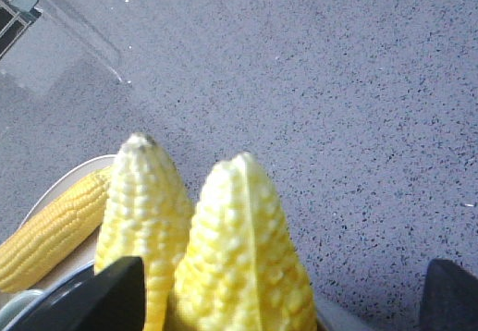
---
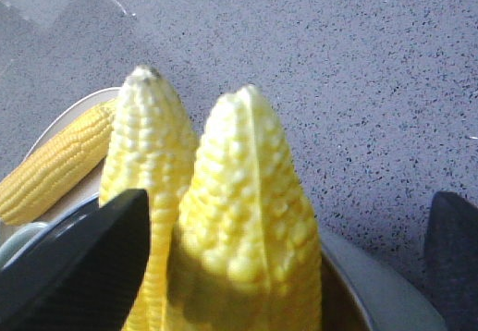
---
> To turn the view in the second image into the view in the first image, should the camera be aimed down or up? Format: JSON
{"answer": "up"}
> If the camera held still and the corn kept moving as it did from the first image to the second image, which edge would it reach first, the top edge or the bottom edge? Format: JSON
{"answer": "the top edge"}
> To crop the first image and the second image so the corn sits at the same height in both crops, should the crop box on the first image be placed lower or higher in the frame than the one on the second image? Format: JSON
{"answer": "lower"}
